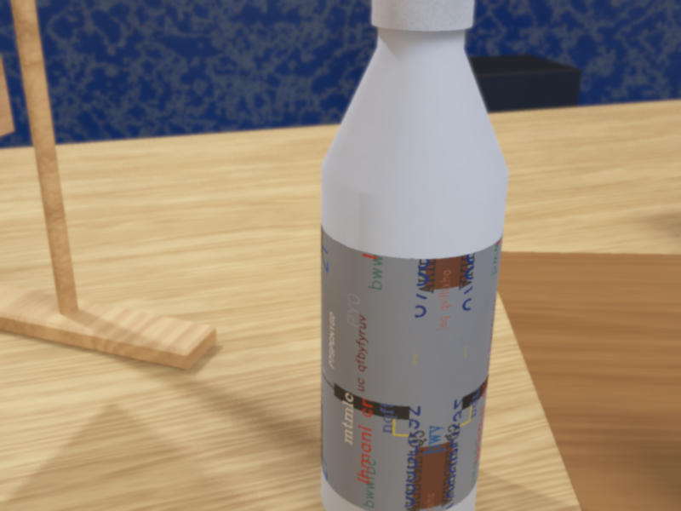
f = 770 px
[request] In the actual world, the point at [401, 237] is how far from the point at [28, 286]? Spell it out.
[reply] thirty-two centimetres
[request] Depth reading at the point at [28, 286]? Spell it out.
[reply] forty-six centimetres
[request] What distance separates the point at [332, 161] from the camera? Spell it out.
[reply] twenty-four centimetres
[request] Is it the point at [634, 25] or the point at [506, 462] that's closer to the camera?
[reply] the point at [506, 462]
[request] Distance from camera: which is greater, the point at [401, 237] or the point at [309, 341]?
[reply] the point at [309, 341]
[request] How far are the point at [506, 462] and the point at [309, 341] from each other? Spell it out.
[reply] thirteen centimetres
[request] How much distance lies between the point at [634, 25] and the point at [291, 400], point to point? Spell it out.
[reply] three hundred forty-six centimetres
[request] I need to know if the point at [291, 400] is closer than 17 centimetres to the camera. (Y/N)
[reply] N
